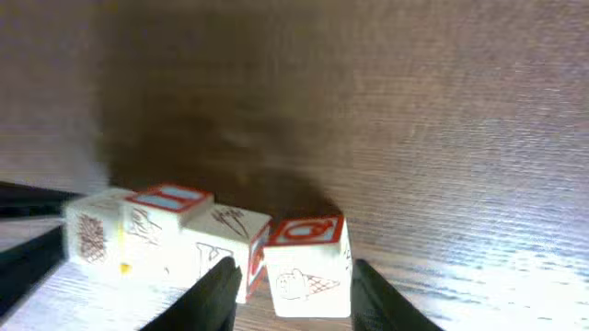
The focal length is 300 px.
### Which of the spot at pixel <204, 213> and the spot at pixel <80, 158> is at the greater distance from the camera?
spot at pixel <80, 158>

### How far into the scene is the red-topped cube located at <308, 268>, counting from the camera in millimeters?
106

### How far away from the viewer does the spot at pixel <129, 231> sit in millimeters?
122

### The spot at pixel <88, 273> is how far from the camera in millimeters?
177

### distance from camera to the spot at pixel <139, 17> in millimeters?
138

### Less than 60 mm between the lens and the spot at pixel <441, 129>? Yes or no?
no

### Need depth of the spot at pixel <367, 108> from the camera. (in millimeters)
122

